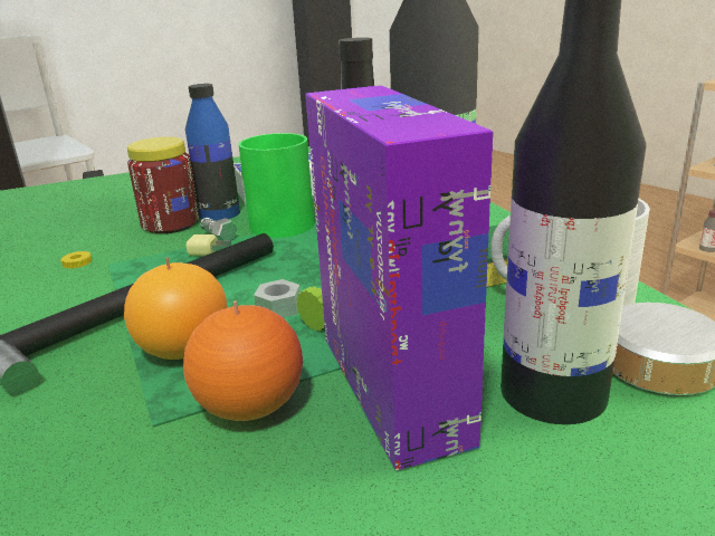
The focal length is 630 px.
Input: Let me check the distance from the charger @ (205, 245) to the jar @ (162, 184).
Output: roughly 0.114 m
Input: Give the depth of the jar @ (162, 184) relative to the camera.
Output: roughly 0.760 m
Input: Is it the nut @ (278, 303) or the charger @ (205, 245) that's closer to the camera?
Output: the nut
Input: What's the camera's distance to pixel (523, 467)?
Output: roughly 0.394 m
